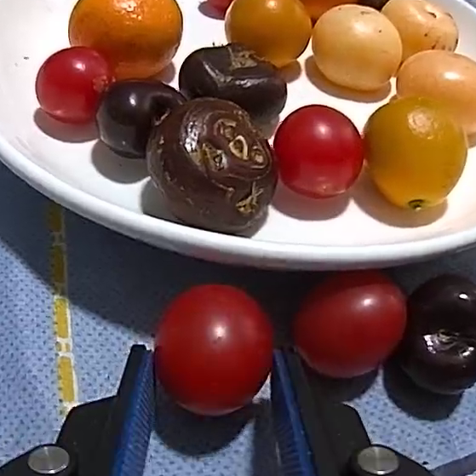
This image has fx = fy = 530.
If a banner gradually covered the image from the top down, which of the red tomato near (215, 339) or the dark round fruit near (134, 104) would be hidden first?

the dark round fruit

To crop the dark round fruit near (134, 104) out of this picture while leaving the red tomato near (215, 339) in, which edge, right or left, should the crop come from?

left

Going straight to the dark round fruit near (134, 104) from the red tomato near (215, 339), does the wrist move toward the image's left or right side?

left

